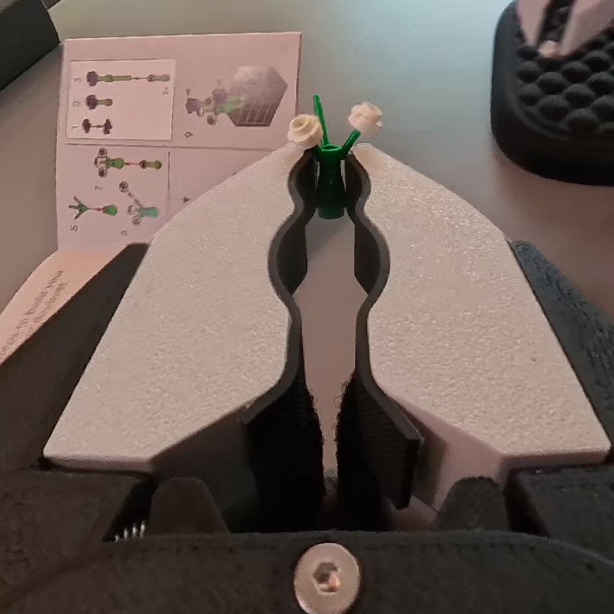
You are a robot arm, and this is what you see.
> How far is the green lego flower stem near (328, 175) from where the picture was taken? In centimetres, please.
12.4 cm
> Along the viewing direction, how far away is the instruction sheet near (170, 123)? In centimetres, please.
24.2 cm
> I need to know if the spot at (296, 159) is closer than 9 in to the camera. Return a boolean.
True
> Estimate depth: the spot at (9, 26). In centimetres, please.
39.8 cm
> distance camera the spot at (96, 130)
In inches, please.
10.0 in
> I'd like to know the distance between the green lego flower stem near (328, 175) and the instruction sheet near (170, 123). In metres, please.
0.145 m
